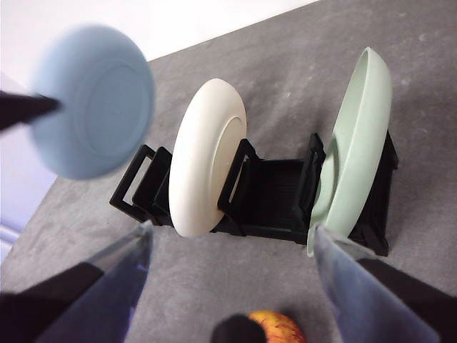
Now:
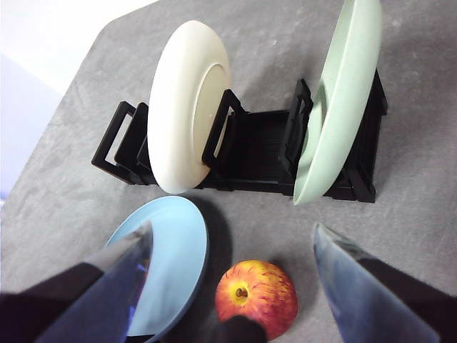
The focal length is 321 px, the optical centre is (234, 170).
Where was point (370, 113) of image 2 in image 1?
[381, 169]
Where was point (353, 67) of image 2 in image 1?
[365, 133]
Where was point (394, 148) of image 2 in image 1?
[405, 203]
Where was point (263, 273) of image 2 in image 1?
[275, 325]
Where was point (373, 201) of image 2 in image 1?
[386, 255]
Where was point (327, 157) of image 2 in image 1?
[341, 214]
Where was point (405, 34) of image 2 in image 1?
[414, 93]
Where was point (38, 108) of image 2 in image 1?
hidden
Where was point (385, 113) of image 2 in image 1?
[396, 168]
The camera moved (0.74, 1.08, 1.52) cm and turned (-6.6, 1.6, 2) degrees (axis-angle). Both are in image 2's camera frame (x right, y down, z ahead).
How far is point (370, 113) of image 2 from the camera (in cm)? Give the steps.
Same point in image 1: (381, 169)
Lens distortion: small
With the camera's turn undone = (381, 169) rotated by (6.6, -1.6, -2) degrees = (371, 127)
Shift in y = 127 - 113 = 14 px
Pixels from centre = 127 - 170 = -43 px
Depth = (focal length * move down - pixels from centre * move ahead) / shift = (321 * 1.08 - (-43) * 1.52) / 14 = (346.68 - (-65.36)) / 14 = 412.04 / 14 = 29.4 cm
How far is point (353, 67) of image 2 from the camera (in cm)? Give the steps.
Same point in image 1: (365, 133)
Lens distortion: small
With the camera's turn undone = (365, 133) rotated by (6.6, -1.6, -2) degrees = (355, 91)
Shift in y = 91 - 67 = 24 px
Pixels from centre = 91 - 170 = -79 px
Depth = (focal length * move down - pixels from centre * move ahead) / shift = (321 * 1.08 - (-79) * 1.52) / 24 = (346.68 - (-120.08)) / 24 = 466.76 / 24 = 19.4 cm
